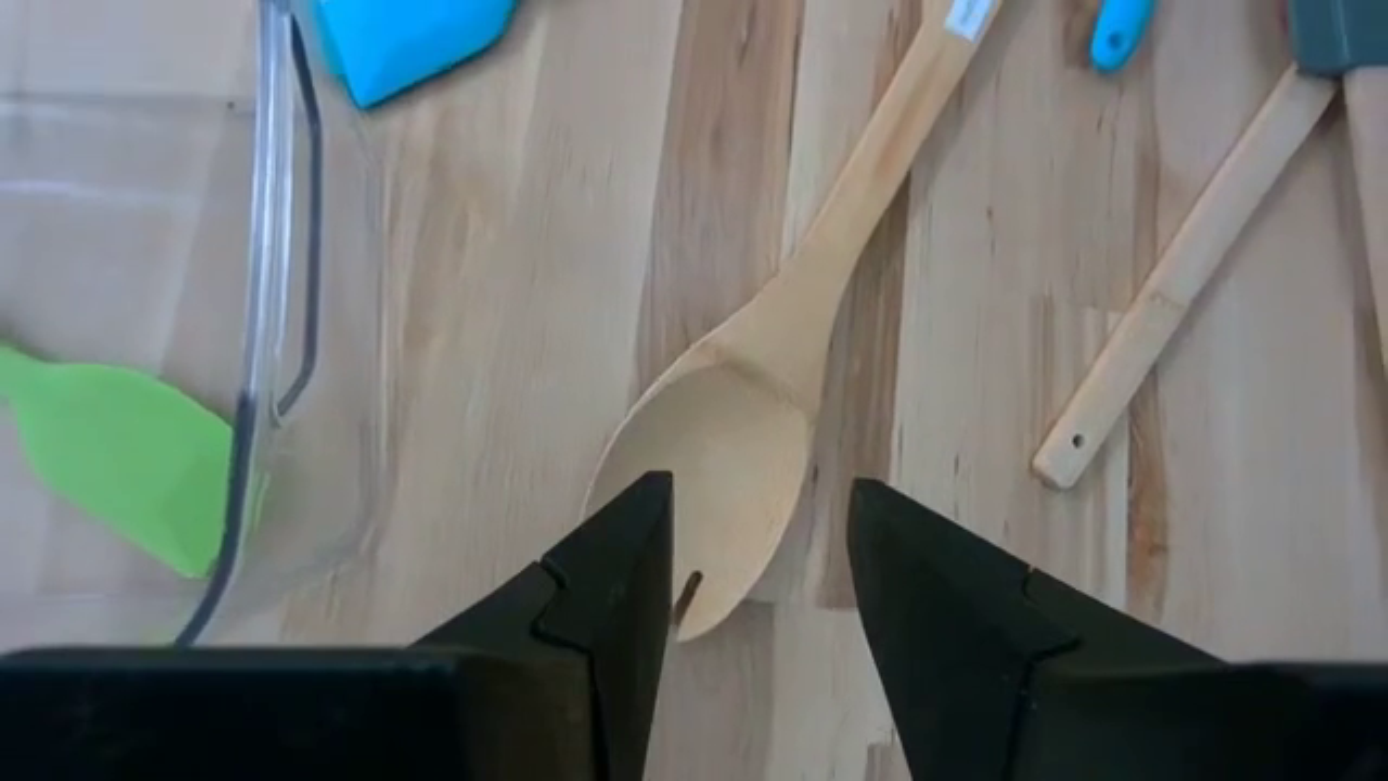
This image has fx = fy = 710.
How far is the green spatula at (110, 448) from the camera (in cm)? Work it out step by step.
Physical size ≈ 4.0 cm
Edge pixels: (74, 505), (154, 381)
Apparent size = √((154 − 74)² + (505 − 381)²) = 148 px
Depth = focal length × physical size ÷ apparent size = 710 × 4.0 ÷ 148 = 19.2 cm
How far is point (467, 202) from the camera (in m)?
0.227
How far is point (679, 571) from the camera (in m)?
0.213
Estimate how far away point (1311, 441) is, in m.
0.257
